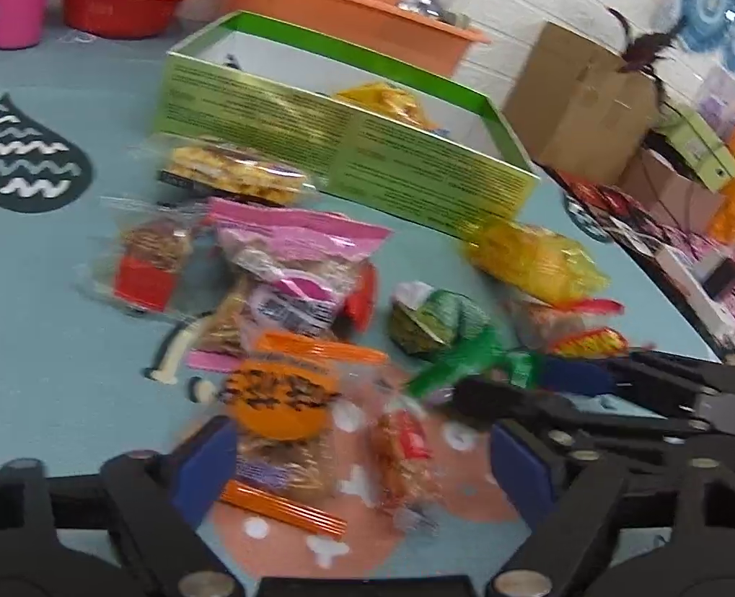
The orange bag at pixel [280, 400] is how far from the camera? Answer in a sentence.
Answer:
The depth of the orange bag at pixel [280, 400] is 17.5 cm.
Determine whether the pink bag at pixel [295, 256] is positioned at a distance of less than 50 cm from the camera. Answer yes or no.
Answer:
Yes.
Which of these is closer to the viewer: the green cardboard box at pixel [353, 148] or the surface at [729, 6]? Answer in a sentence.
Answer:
Of the surface at [729, 6] and the green cardboard box at pixel [353, 148], the one nearer the lens is the green cardboard box at pixel [353, 148].
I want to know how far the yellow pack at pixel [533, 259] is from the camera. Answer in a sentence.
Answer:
The distance between the lens and the yellow pack at pixel [533, 259] is 31.4 cm.
